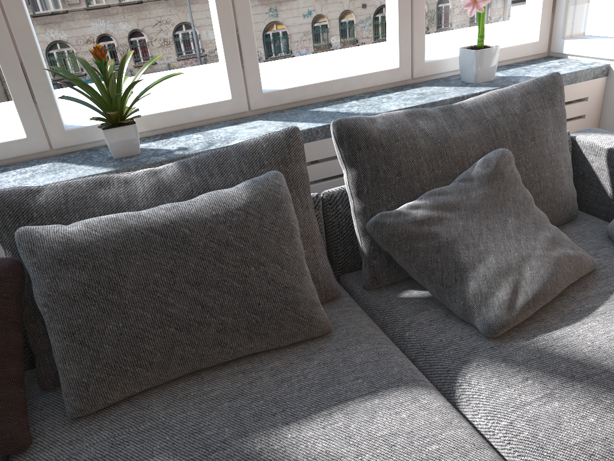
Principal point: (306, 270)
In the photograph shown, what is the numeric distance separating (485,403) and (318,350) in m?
0.41

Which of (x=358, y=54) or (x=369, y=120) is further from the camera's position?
(x=358, y=54)

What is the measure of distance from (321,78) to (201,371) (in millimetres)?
32603

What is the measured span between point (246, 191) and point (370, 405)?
0.59 m

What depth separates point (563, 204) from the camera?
1.71 meters

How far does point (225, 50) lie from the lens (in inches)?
71.8

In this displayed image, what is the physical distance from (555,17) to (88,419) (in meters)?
2.35

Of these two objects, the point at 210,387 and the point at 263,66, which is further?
the point at 263,66

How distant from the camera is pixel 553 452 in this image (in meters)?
1.02

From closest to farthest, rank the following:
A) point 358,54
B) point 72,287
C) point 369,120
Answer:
point 72,287 < point 369,120 < point 358,54

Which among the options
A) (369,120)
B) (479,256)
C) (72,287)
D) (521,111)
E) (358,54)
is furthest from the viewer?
(358,54)

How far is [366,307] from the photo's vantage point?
1552mm

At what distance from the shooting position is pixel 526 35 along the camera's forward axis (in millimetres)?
26992

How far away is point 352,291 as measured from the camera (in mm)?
1625

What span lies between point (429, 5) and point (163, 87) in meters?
24.2

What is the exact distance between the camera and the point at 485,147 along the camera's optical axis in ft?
5.19

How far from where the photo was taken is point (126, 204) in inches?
51.7

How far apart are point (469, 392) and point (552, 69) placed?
1548 millimetres

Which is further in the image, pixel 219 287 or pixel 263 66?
pixel 263 66

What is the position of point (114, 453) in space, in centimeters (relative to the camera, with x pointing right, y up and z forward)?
(-40, -38, 110)

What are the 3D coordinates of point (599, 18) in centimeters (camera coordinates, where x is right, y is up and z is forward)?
(2108, 1813, 3817)

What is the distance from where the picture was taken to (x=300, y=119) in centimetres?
184

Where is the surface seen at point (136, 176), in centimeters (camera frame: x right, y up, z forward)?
(-44, 24, 137)
